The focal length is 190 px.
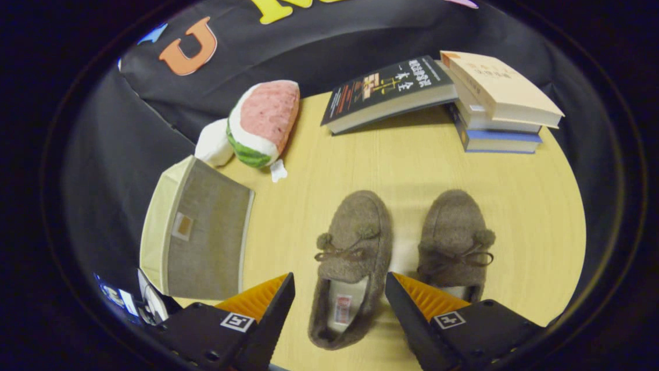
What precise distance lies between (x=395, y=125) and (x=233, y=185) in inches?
14.01

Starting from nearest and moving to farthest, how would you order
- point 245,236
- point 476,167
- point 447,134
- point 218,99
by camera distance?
point 476,167 < point 447,134 < point 245,236 < point 218,99

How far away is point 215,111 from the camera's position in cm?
70.4

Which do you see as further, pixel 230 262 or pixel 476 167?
pixel 230 262

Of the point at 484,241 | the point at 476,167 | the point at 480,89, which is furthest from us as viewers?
the point at 476,167

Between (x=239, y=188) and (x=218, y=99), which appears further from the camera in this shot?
(x=218, y=99)

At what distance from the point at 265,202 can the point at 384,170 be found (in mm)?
242

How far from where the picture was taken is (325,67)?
51.5 cm

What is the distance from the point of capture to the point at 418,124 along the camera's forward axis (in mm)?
324

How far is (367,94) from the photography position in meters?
0.323

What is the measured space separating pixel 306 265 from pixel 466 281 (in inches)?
8.70

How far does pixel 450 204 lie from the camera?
0.586 ft

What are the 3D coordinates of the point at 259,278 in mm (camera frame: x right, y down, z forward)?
(-131, 188, 281)

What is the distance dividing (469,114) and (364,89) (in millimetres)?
220

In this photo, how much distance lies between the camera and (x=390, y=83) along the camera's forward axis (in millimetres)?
296

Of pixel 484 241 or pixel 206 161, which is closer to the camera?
pixel 484 241

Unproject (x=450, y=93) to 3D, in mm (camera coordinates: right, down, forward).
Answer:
(187, -174, 216)

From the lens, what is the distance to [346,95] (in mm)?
374

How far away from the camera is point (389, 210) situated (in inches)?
10.20

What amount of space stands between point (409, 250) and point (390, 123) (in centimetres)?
28.1

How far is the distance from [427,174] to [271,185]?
0.997ft

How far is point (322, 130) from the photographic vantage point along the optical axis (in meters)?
0.420

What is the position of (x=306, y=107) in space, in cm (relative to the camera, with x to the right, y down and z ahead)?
(-7.2, -26.7, 51.1)
